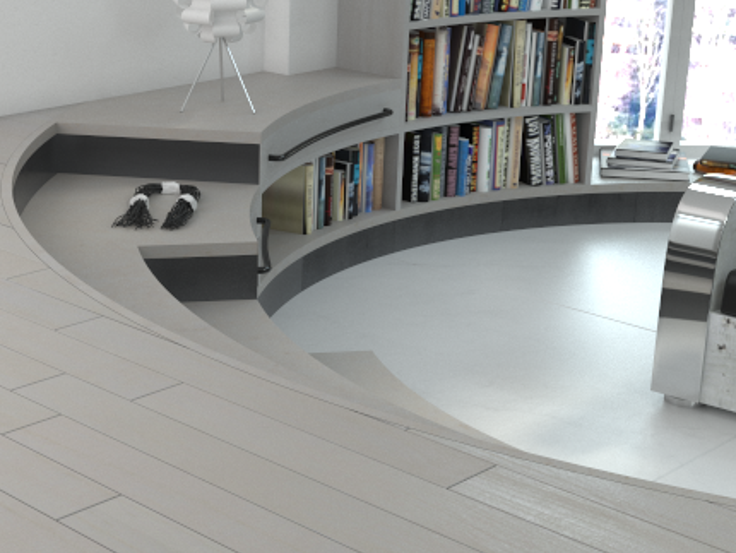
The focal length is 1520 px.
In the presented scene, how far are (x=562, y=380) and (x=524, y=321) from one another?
0.56 m

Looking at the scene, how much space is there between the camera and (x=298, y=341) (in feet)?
16.6

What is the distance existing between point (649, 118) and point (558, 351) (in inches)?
766

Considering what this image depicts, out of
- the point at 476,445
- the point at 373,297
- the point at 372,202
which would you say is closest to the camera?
the point at 476,445

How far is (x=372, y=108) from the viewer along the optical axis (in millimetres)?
5767

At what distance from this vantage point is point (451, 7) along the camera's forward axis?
5.98 m

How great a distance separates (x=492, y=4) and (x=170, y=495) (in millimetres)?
4096

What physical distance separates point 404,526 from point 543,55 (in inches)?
168

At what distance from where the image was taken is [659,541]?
230 cm

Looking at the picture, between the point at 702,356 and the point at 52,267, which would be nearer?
the point at 52,267

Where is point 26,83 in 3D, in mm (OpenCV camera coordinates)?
(-1160, -661, 5090)

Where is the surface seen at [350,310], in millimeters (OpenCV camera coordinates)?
(-66, 121, 5381)

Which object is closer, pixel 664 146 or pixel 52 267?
pixel 52 267

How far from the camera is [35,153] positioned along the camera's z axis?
4.73m

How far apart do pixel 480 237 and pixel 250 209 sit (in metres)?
1.80

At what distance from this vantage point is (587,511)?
238 centimetres

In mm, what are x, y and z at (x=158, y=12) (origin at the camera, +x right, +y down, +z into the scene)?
(-759, -957, 5474)

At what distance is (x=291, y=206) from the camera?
5.64m

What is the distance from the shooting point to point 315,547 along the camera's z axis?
2.22 metres

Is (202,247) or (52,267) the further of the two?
(202,247)

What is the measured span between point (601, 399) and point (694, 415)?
0.88ft

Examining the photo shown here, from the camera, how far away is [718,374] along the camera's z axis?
14.9ft

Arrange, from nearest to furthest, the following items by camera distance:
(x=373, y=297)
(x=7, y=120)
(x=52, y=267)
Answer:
(x=52, y=267) → (x=7, y=120) → (x=373, y=297)
